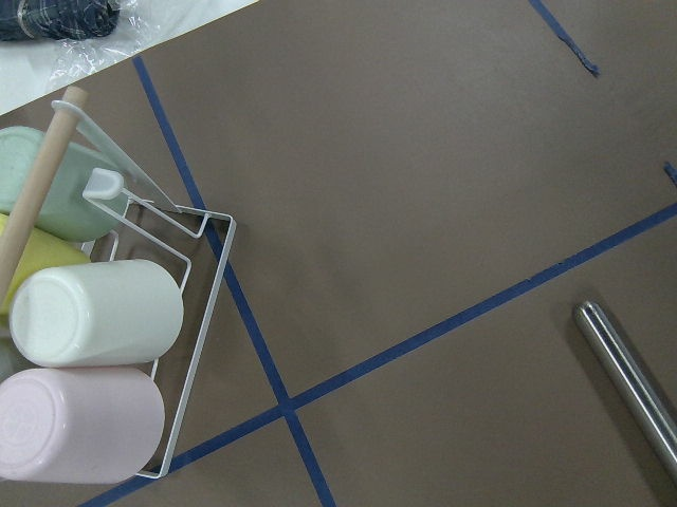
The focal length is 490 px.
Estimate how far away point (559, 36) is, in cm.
48.8
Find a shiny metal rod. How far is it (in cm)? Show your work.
Location: (642, 400)
Edges: (622, 397), (649, 381)
Size in the image = √((649 − 622)² + (397 − 381)²) = 31 px
True size ≈ 2.3 cm
Distance = focal length × true size / size in the image = 490 × 2.3 / 31 = 36.4 cm
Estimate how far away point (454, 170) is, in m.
0.455
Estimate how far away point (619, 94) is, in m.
0.466
